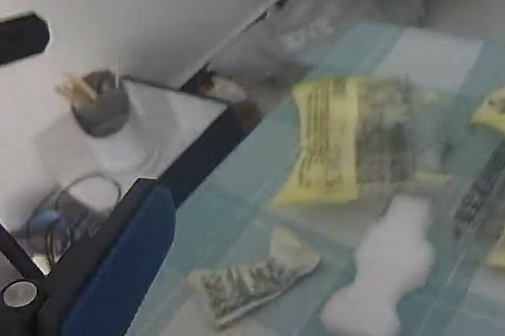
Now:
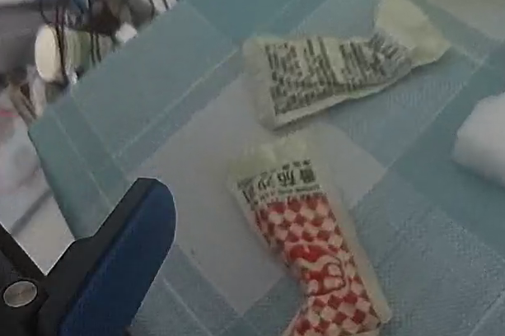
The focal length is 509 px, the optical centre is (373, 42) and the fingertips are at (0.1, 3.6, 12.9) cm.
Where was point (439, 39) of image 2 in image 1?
[312, 255]
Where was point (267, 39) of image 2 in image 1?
[202, 273]
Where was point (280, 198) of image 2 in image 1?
out of view
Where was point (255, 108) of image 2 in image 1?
[203, 316]
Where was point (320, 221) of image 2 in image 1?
out of view
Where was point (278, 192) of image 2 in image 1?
out of view
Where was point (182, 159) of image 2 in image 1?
out of view
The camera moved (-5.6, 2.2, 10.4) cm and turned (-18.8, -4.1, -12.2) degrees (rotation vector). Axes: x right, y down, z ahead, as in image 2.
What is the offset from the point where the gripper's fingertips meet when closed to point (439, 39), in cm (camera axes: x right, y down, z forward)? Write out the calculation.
In image 1: (312, 255)
Lens distortion: too large to triangulate
Depth: about 19.9 cm
Right of the camera = (x - centre x) * depth / focal length = (439 - 373) * 19.9 / 509 = 2.6 cm
Down from the camera = (y - centre y) * depth / focal length = (39 - 42) * 19.9 / 509 = -0.1 cm
From the fingertips = (right, down, depth) - fingertips = (2.6, -0.1, 19.9) - (0.1, 3.6, 12.9) = (2.5, -3.7, 7.0) cm
Between the fingers? no
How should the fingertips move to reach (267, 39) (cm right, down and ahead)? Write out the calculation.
In image 1: (202, 273)
Lens distortion: too large to triangulate
Depth: about 19.9 cm
Right of the camera = (x - centre x) * depth / focal length = (267 - 373) * 19.9 / 509 = -4.1 cm
Down from the camera = (y - centre y) * depth / focal length = (39 - 42) * 19.9 / 509 = -0.1 cm
From the fingertips = (right, down, depth) - fingertips = (-4.1, -0.1, 19.9) - (0.1, 3.6, 12.9) = (-4.2, -3.7, 7.0) cm
Between the fingers? no
